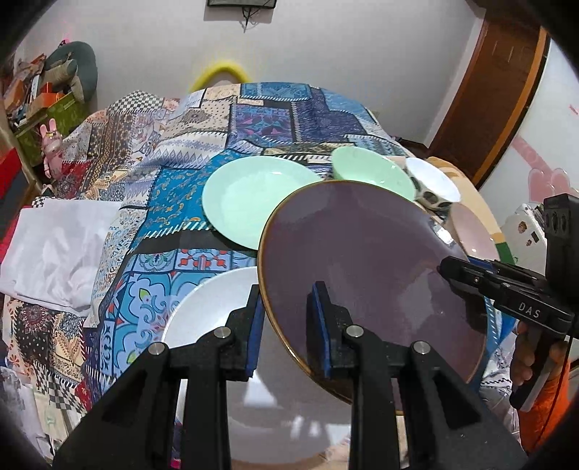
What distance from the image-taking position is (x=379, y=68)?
1295 mm

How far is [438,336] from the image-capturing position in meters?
0.123

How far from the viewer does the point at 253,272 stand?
0.727 ft

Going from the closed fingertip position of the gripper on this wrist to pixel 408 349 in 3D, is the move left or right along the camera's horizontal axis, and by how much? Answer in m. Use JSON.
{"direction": "right", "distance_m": 0.045}

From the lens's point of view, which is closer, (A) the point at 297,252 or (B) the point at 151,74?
(A) the point at 297,252

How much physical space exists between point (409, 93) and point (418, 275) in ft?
6.997

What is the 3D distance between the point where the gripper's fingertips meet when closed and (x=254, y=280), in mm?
96

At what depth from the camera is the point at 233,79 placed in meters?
1.156

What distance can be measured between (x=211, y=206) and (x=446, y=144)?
2.442 metres

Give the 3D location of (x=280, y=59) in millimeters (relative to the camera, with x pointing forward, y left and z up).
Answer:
(1138, 62, 1153)

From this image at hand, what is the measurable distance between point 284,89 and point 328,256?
0.770 metres

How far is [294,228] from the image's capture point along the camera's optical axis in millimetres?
141

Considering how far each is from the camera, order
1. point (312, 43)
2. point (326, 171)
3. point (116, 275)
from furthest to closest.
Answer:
1. point (312, 43)
2. point (326, 171)
3. point (116, 275)

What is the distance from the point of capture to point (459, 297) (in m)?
0.145

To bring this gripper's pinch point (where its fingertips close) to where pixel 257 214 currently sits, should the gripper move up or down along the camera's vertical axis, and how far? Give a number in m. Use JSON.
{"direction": "up", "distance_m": 0.061}

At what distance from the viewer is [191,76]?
1.052 meters

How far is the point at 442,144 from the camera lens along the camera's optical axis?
1.804m

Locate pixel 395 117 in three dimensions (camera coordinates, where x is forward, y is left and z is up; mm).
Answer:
(1730, -994, 1100)

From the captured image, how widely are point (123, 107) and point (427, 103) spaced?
2.402 m

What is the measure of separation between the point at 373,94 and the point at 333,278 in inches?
75.70

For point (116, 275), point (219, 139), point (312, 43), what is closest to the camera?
point (116, 275)

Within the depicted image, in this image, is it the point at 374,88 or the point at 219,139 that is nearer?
the point at 219,139

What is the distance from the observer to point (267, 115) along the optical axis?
2.058ft

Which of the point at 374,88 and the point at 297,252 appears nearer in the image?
the point at 297,252

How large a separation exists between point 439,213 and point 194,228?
43.0 cm

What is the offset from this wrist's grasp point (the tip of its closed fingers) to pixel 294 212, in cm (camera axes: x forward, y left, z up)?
(1.4, -0.3, 4.9)

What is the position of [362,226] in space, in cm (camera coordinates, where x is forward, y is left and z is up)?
(16.1, -5.4, 0.5)
